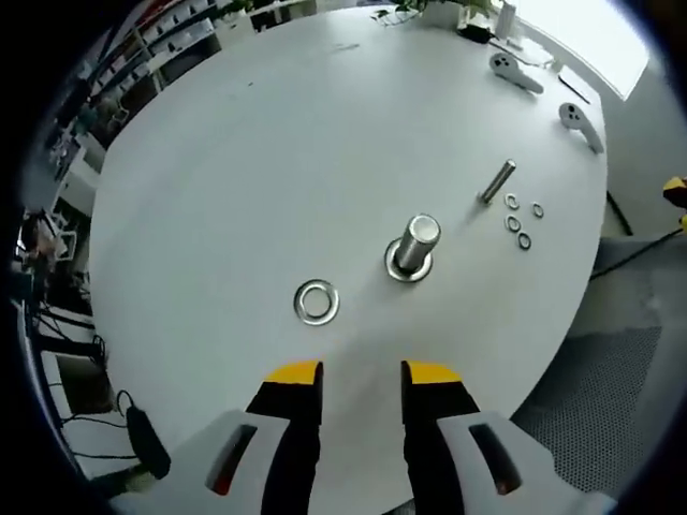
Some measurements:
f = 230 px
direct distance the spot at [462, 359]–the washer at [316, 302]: 5.0 inches
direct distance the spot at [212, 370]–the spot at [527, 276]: 12.2 inches
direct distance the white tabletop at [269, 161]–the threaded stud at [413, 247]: 7.5 inches
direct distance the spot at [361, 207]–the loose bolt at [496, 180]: 4.9 inches
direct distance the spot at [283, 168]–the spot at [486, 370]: 10.8 inches
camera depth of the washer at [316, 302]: 6.9 inches
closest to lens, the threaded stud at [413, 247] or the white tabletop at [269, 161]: the threaded stud
